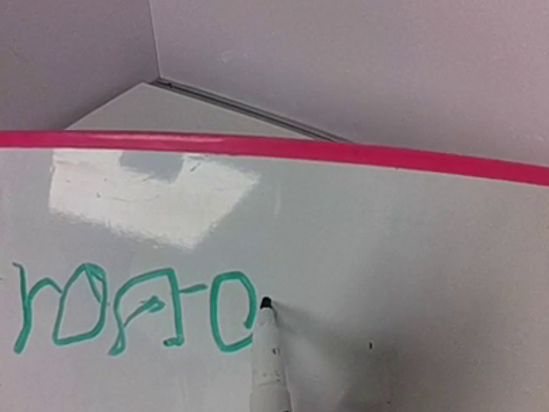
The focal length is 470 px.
Operator: Determine the distance from the white marker at (x=271, y=388) to the spot at (x=359, y=389). I need it in centimetres. Leave out the unit.
Robot: 4.3
Operator: Looking at this photo, what's the depth of the white marker at (x=271, y=388), in centimetres? Leave out the unit.
Robot: 10.3
Operator: I need to know which is nearer the camera, the spot at (x=83, y=95) or the spot at (x=426, y=7).
Robot: spot at (x=426, y=7)
Operator: The spot at (x=8, y=399) from the spot at (x=426, y=7), distance, in centimetres? Leave out the unit.
Robot: 50.3
Operator: Compute the depth of the spot at (x=8, y=399) in camera coordinates. I need it in centimetres. Leave out the unit.
Robot: 14.6
